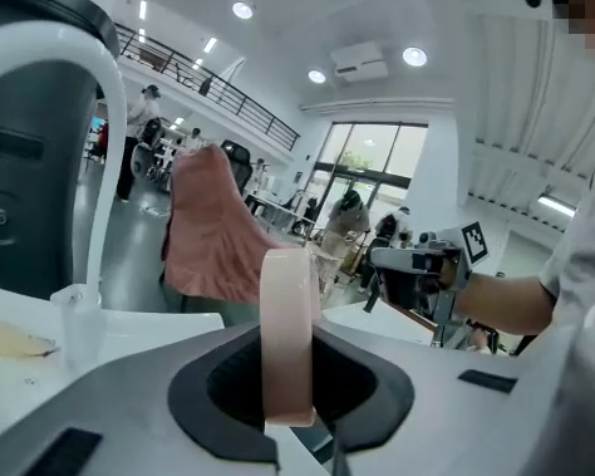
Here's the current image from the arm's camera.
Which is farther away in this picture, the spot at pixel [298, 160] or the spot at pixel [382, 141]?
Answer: the spot at pixel [298, 160]
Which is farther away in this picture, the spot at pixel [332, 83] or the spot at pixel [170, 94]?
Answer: the spot at pixel [332, 83]
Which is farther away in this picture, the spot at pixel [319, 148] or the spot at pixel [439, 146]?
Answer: the spot at pixel [319, 148]
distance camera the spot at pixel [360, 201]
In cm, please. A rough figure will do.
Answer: 212 cm
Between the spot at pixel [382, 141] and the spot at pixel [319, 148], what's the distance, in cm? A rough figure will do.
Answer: 205 cm
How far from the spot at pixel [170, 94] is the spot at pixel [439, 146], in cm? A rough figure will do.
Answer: 662 cm
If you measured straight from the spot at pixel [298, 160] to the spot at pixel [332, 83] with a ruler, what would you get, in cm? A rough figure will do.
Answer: 276 cm
